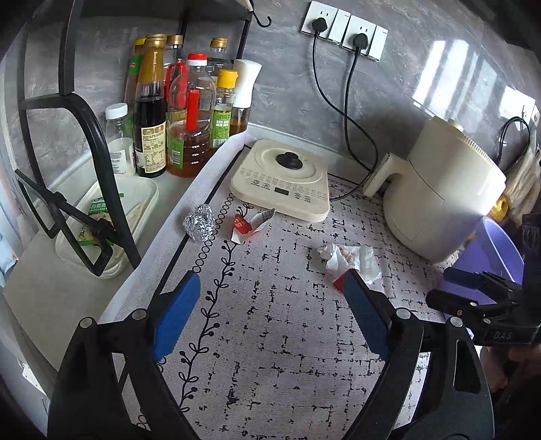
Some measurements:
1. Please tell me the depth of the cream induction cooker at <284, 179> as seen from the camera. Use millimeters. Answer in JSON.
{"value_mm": 367}
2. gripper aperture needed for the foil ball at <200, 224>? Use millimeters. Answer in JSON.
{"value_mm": 41}
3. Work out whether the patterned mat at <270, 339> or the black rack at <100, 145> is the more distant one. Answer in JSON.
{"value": "patterned mat"}
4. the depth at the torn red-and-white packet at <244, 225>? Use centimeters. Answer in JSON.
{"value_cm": 27.3}
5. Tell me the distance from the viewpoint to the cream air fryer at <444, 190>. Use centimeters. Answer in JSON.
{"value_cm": 25.9}
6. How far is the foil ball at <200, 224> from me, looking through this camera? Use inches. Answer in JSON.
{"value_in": 9.5}
